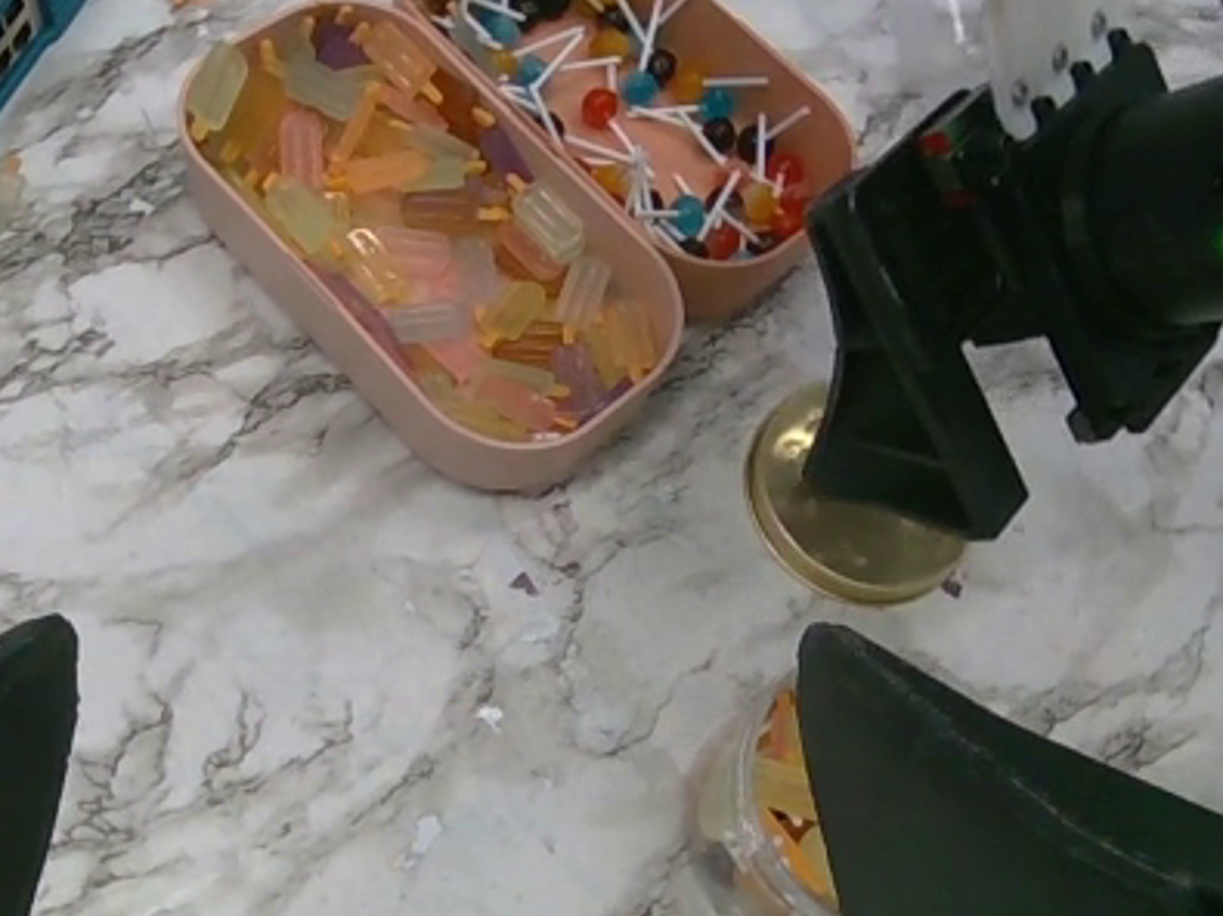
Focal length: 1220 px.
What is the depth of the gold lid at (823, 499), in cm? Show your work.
True size ≈ 7.7 cm
Opposite edges: (763, 432), (914, 600)
Apparent size = √((914 − 763)² + (600 − 432)²) = 226 px
Distance = focal length × true size ÷ apparent size = 1220 × 7.7 ÷ 226 = 41.6 cm
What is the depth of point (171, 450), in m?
0.407
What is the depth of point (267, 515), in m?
0.403
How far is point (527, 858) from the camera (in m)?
0.371
